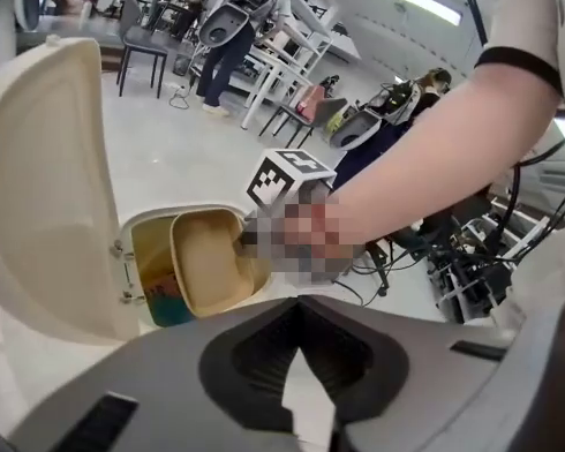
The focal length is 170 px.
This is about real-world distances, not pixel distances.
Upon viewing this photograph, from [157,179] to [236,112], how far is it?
152.4cm

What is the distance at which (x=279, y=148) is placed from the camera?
1.72 m

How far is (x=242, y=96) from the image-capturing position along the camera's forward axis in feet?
7.72

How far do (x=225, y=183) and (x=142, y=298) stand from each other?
838 millimetres

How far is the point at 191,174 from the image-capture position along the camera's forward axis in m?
0.84

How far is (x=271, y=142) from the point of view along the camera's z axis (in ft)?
5.57

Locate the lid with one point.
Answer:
(37, 186)

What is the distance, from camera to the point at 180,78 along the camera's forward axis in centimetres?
155.8

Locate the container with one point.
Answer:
(204, 262)

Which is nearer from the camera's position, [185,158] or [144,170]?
[144,170]

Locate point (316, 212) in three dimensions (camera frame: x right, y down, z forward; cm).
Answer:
(3.7, -1.4, 18.7)

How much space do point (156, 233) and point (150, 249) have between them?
2.05 inches

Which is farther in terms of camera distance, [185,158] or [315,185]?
[185,158]

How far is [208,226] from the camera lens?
1.123 ft

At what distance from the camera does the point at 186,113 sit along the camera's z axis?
1.17 metres

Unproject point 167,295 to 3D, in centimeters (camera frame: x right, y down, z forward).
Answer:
(-30.6, 19.1, 40.8)

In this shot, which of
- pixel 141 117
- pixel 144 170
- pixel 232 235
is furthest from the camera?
pixel 141 117

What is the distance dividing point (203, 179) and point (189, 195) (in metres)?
0.16

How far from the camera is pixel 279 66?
1.14m
